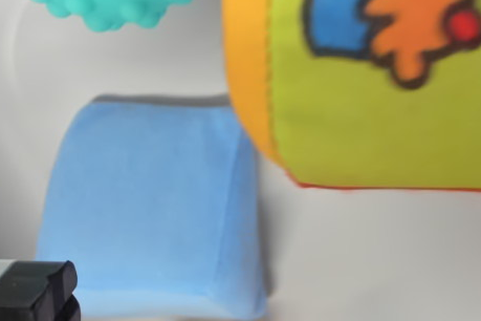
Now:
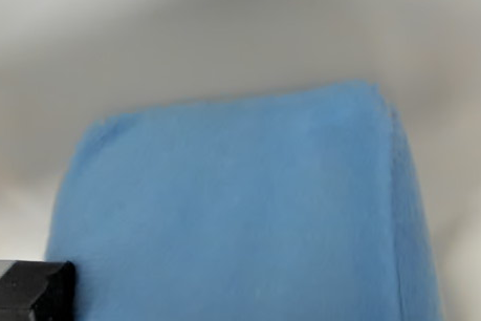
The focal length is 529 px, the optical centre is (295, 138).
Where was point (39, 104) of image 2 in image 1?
[54, 86]
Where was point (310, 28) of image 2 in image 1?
[210, 70]
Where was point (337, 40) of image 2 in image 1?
[224, 79]
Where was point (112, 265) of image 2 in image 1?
[83, 174]
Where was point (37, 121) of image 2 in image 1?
[51, 95]
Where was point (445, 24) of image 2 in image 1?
hidden
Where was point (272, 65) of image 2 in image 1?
[188, 86]
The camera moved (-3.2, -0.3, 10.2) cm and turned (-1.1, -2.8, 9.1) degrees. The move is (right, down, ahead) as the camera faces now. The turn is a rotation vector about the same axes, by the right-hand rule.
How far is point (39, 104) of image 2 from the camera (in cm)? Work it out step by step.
In image 1: (54, 86)
Lens distortion: small
With the camera's turn undone = (54, 86) rotated by (1.1, 2.8, -9.1) degrees = (78, 113)
Parallax in x = 78 - 39 = 39 px
Pixels from centre = 78 - 295 = -217 px
Depth = (focal length × move right - pixels from centre × move ahead) / parallax = (529 × (-3.2) - (-217) × 10.2) / 39 = (-1692.8 - (-2213.4)) / 39 = 520.6 / 39 = 13.3 cm
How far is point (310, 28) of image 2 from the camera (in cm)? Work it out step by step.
In image 1: (210, 70)
Lens distortion: small
With the camera's turn undone = (210, 70) rotated by (1.1, 2.8, -9.1) degrees = (226, 72)
Parallax in x = 226 - 310 = -84 px
Pixels from centre = 226 - 295 = -69 px
Depth = (focal length × move right - pixels from centre × move ahead) / parallax = (529 × (-3.2) - (-69) × 10.2) / (-84) = (-1692.8 - (-703.8)) / (-84) = -989 / (-84) = 11.8 cm
